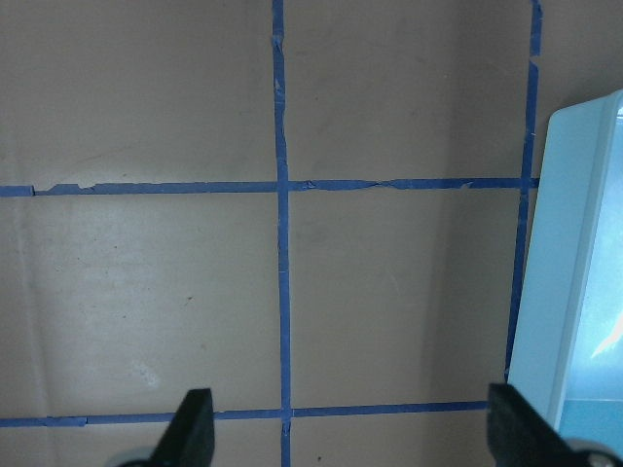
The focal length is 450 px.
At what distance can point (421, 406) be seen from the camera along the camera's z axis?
48.6 centimetres

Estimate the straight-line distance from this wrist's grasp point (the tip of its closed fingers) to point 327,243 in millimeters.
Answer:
289

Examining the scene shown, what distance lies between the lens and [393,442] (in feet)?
1.615

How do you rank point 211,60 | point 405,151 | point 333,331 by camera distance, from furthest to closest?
point 333,331
point 405,151
point 211,60

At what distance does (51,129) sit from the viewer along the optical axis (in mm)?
409

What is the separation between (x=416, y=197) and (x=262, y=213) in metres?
0.151

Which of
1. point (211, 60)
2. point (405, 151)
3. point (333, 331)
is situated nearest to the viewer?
point (211, 60)

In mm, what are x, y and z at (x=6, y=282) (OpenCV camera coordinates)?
(-302, 51, 434)

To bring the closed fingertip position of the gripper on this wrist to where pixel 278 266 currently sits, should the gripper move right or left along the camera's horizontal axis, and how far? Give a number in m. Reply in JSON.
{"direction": "left", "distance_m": 0.049}

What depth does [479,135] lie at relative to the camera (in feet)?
1.419

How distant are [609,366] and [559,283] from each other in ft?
0.579

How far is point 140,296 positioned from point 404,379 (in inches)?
11.22

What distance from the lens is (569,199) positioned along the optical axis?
1.269 ft

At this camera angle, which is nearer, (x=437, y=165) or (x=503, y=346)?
(x=437, y=165)

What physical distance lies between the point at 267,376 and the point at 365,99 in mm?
294

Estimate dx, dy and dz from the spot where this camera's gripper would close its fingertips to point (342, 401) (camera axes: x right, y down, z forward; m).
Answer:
(0.016, 0.122, 0.319)

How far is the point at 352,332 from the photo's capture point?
46.4 centimetres

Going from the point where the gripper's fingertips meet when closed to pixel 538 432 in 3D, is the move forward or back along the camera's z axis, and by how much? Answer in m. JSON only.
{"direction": "back", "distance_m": 0.046}

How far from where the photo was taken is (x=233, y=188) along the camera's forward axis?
42.8 centimetres

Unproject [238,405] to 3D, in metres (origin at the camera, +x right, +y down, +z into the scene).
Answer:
(-0.082, 0.184, 0.473)

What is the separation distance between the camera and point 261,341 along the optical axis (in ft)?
1.512

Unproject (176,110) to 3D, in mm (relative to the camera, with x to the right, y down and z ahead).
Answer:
(-128, -110, 411)

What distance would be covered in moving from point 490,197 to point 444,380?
201 millimetres

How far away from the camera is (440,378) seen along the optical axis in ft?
1.576

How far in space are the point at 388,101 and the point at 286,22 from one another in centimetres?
11.6

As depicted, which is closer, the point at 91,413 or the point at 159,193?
the point at 159,193
